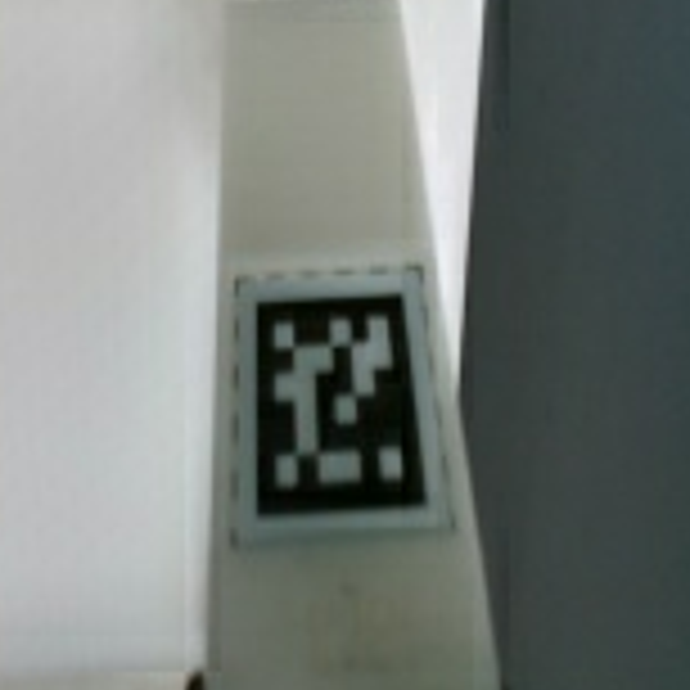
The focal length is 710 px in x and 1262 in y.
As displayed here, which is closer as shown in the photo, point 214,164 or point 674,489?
point 214,164

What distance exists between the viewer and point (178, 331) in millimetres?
219

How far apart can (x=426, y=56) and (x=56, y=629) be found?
15.7cm

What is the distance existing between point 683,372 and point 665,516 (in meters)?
0.033

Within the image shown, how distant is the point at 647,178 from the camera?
23.7 cm

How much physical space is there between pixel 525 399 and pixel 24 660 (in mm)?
175

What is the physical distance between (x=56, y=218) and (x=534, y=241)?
0.148 metres

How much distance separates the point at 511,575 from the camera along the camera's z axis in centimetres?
26.3

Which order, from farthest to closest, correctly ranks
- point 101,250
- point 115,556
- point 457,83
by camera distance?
1. point 115,556
2. point 101,250
3. point 457,83

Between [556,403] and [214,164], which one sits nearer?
[214,164]

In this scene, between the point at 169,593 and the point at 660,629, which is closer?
the point at 169,593

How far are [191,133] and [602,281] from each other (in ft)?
0.447

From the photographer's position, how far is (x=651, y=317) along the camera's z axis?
0.816 feet

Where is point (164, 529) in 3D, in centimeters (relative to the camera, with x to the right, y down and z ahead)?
(-6.0, 3.5, 23.3)

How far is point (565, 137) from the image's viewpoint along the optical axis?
22.9 cm

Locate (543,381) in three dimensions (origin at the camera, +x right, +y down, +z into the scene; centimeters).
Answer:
(6.7, 0.7, 24.7)

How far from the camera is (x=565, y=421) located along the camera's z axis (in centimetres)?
25.2

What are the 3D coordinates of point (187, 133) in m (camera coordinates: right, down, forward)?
(-0.046, -0.035, 0.206)

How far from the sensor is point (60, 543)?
0.227 meters

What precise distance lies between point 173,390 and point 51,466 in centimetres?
4.1

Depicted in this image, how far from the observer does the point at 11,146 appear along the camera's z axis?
0.650ft

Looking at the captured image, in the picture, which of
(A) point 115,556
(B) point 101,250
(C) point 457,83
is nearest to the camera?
(C) point 457,83

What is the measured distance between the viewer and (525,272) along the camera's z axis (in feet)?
0.775
